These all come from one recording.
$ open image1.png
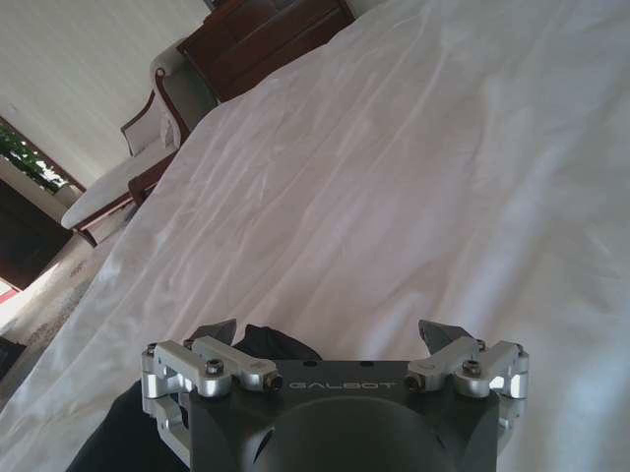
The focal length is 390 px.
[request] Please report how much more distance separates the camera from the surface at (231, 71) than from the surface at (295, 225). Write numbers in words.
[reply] Two thousand two hundred thirteen millimetres.
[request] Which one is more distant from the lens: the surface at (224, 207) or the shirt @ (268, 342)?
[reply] The surface at (224, 207).
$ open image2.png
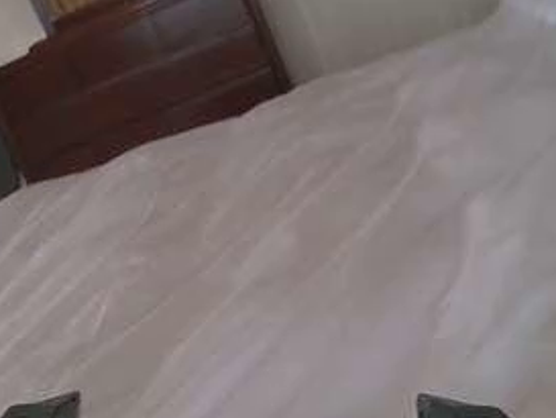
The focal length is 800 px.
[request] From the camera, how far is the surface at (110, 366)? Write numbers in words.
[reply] Six hundred ninety-three millimetres.
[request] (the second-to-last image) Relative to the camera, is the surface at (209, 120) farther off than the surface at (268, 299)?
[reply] Yes.
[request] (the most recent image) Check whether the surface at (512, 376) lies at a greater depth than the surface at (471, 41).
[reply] No.
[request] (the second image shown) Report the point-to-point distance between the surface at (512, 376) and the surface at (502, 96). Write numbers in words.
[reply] Five hundred nineteen millimetres.
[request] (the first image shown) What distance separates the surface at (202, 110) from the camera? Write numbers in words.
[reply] Two thousand nine hundred sixty-eight millimetres.
